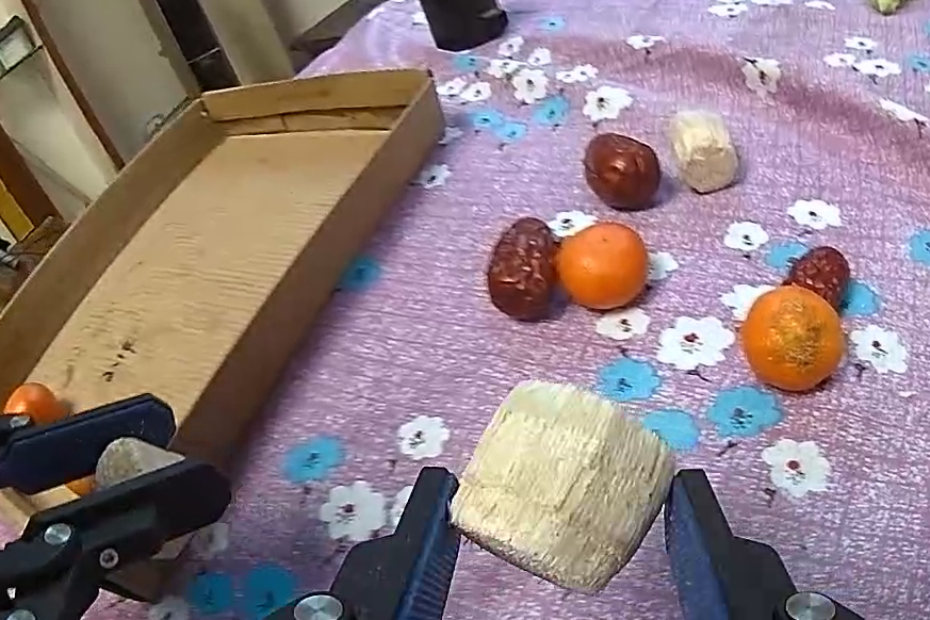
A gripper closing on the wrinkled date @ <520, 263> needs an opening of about 25 millimeters.
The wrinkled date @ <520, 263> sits 241 millimeters from the camera.
